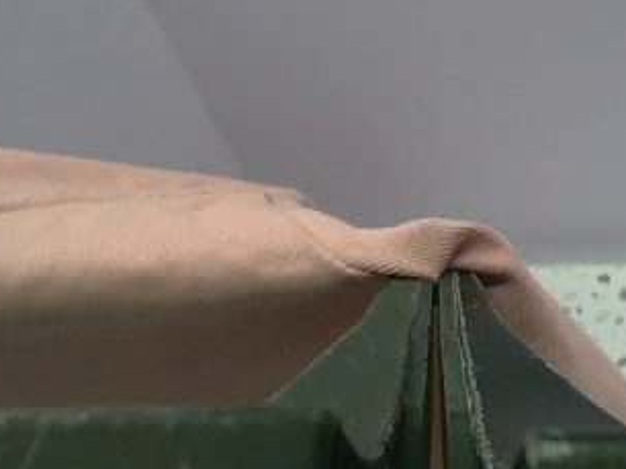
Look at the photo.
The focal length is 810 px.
Which is nearest the camera out of pixel (381, 392) and pixel (367, 140)? Answer: pixel (381, 392)
How far from the camera would you say pixel (492, 125) is, in metres? Answer: 0.952
How far apart, point to point, are pixel (168, 84) and pixel (444, 158), in metres? Answer: 0.411
Which sits further from the lens, pixel (444, 158) or pixel (457, 377)? Answer: pixel (444, 158)
